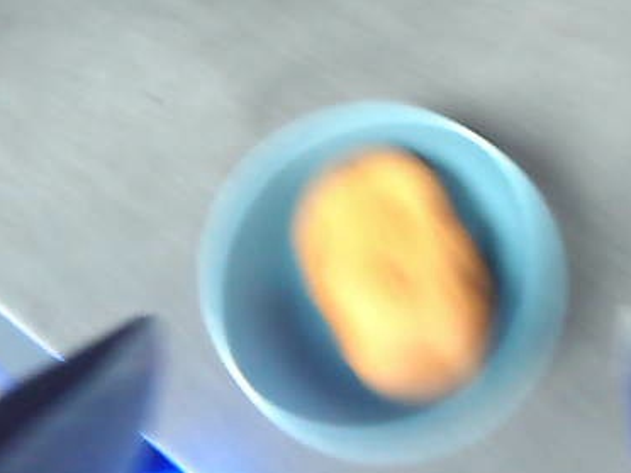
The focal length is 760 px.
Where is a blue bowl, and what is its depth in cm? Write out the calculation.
Pixel: (275, 343)
Endpoints: (256, 406), (506, 156)
Span in the image = √((506 − 256)² + (406 − 156)²) = 354 px
Real span ≈ 12.1 cm
Depth = focal length × real span ÷ span in the image = 760 × 12.1 ÷ 354 = 26.0 cm
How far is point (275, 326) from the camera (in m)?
0.29
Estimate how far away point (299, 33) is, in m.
0.34
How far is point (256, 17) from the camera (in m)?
0.35
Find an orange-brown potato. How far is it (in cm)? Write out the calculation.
Pixel: (396, 272)
Endpoints: (338, 166), (456, 387)
Span in the image = √((456 − 338)² + (387 − 166)²) = 251 px
Real span ≈ 8.9 cm
Depth = focal length × real span ÷ span in the image = 760 × 8.9 ÷ 251 = 26.9 cm
